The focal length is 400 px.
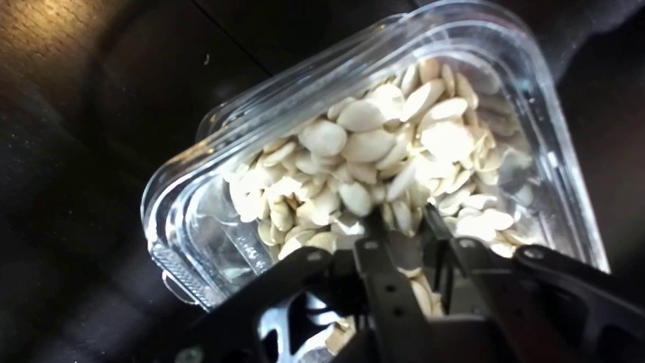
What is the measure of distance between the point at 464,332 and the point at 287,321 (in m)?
0.043

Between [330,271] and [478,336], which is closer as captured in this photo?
[478,336]

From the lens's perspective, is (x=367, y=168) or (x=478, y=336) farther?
(x=367, y=168)

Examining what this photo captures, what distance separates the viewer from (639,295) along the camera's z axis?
100 mm

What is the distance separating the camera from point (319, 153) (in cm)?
13.9

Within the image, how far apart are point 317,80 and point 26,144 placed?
153mm

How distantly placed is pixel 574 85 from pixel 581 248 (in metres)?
0.094

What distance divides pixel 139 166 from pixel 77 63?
0.171ft

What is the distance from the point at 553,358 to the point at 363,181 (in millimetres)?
84

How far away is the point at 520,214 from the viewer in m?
0.157

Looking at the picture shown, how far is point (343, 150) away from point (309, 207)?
2.6cm

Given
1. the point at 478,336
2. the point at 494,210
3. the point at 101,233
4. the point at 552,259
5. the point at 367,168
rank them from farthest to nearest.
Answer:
the point at 101,233 → the point at 494,210 → the point at 367,168 → the point at 552,259 → the point at 478,336

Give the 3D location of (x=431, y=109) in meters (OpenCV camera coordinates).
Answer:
(0.037, -0.025, 0.137)

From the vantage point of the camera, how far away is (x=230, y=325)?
3.60 inches

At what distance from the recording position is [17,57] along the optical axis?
0.560 ft

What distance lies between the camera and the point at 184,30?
170 mm

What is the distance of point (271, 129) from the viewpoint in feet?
0.416

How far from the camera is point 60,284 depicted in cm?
22.7

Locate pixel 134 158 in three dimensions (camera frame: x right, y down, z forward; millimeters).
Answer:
(-92, -11, 195)

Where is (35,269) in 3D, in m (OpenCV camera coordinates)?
(-0.158, 0.049, 0.221)

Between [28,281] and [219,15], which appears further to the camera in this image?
[28,281]

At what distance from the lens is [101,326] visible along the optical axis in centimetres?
24.3

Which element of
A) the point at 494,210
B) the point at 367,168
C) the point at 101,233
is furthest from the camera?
the point at 101,233
